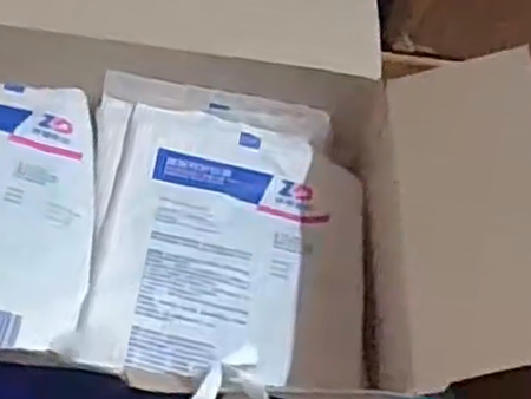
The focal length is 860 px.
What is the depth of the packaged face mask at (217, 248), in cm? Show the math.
Edge pixels: (95, 248), (361, 248)
Actual size ~ 13.1 cm
Size in pixels = 361 - 95 = 266 px
Depth = focal length * actual size / size in pixels = 860 * 13.1 / 266 = 42.4 cm
